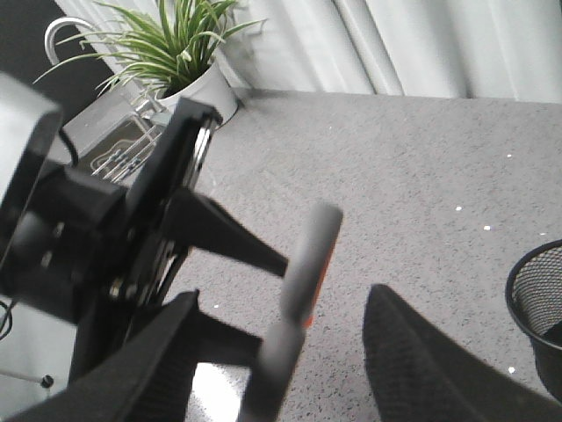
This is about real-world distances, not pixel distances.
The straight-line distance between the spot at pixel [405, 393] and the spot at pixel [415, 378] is 0.8 centimeters.
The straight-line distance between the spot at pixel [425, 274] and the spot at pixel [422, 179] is 15.6 centimeters.
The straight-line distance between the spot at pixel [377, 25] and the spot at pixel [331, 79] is 20.7 centimeters.
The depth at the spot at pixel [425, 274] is 46.1 centimeters.
